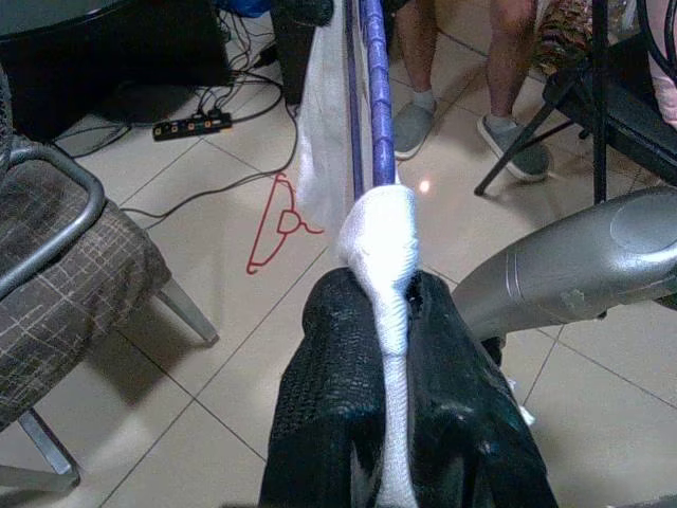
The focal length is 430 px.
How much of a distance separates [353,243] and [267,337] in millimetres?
918

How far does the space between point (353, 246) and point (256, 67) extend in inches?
60.90

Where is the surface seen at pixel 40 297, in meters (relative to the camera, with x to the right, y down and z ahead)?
(-0.395, 0.055, 0.560)

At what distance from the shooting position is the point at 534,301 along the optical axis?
0.41m

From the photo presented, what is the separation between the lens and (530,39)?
0.97 metres

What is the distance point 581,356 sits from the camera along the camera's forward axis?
922 millimetres

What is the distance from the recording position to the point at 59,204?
633 millimetres

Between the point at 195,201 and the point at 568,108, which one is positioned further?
the point at 195,201

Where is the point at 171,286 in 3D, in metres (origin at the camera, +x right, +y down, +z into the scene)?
(-0.291, 0.052, 0.737)

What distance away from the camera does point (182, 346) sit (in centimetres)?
95.0

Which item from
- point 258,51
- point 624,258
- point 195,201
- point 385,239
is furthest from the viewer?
point 258,51

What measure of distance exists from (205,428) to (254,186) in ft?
2.08

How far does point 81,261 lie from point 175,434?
17.61 inches

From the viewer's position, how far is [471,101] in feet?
4.42

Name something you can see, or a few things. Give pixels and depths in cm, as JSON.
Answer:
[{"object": "white cloth", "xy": [387, 265], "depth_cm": 7.1}]

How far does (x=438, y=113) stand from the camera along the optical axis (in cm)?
132.3

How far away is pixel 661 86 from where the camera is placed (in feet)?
2.35

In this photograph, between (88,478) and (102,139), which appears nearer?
(88,478)
